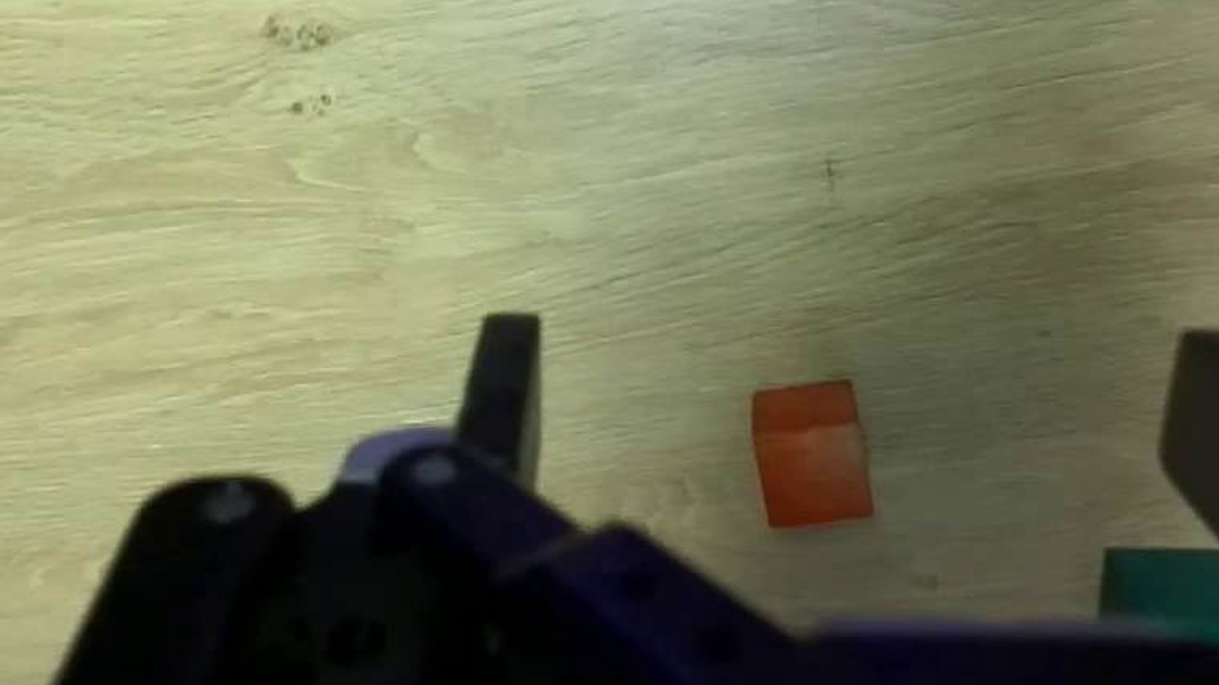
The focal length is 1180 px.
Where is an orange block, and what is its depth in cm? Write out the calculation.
Location: (812, 479)
Edge pixels: (801, 387), (819, 522)
Apparent span = √((819 − 801)² + (522 − 387)²) = 136 px
Physical span ≈ 5.0 cm
Depth = focal length × physical span ÷ apparent span = 1180 × 5.0 ÷ 136 = 43.4 cm
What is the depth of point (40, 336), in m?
0.489
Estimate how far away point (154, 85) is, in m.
0.450
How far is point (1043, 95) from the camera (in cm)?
41.3
